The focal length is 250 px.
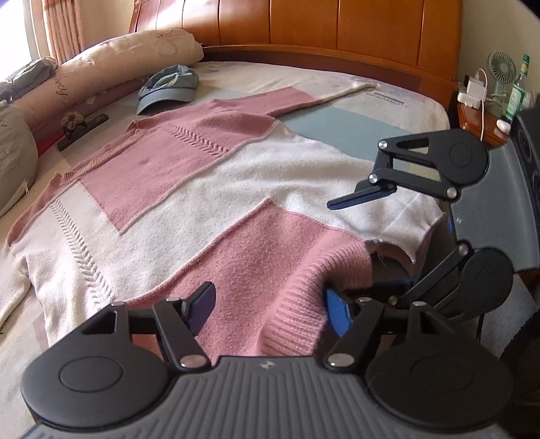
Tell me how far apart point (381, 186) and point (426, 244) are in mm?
103

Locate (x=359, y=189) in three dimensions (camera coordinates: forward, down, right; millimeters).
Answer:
(197, -33, 77)

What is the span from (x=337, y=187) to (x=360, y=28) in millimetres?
641

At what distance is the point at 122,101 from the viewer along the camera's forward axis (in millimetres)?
634

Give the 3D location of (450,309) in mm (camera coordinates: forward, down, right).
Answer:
(131, 55, 124)

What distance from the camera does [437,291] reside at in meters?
0.147

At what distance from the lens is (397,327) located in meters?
0.088

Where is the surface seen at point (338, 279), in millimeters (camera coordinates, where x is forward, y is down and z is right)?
(151, 32, 44)

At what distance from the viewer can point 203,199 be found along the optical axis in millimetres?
274

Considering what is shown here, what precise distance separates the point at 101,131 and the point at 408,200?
64.7 cm

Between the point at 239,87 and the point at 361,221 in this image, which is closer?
the point at 361,221

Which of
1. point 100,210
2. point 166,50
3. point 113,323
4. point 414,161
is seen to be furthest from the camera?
point 166,50

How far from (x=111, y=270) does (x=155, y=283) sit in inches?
2.33

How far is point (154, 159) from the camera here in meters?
0.348

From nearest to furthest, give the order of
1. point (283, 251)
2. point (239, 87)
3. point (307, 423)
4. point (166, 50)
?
point (307, 423) → point (283, 251) → point (239, 87) → point (166, 50)

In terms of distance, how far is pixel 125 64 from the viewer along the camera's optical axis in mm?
606

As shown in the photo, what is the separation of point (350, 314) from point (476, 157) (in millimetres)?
142

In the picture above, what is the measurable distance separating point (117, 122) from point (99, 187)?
30.1cm

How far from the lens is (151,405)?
0.039m

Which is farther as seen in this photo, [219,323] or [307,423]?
[219,323]

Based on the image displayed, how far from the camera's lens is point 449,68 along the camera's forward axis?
0.443m

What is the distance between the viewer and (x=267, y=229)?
23.7cm

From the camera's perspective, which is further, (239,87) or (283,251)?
(239,87)
